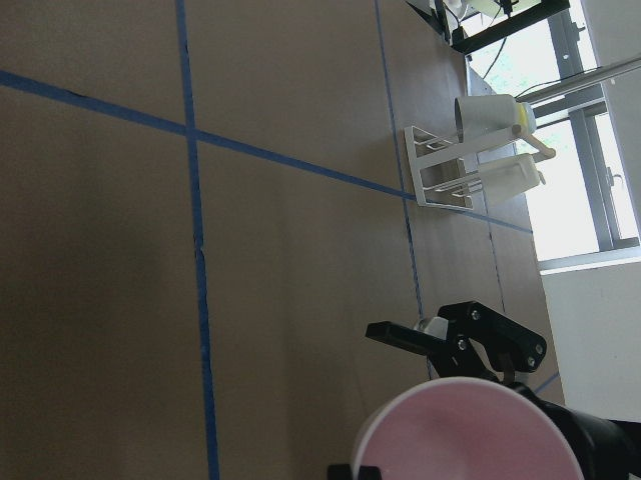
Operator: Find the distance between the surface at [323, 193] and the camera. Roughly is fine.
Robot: 54 cm
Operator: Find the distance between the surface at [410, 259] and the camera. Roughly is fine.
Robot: 69 cm
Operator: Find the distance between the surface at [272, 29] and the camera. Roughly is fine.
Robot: 53 cm
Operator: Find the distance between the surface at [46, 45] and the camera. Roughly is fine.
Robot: 31 cm
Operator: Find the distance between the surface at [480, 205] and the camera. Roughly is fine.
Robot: 101 cm
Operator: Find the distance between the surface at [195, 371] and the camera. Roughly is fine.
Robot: 36 cm
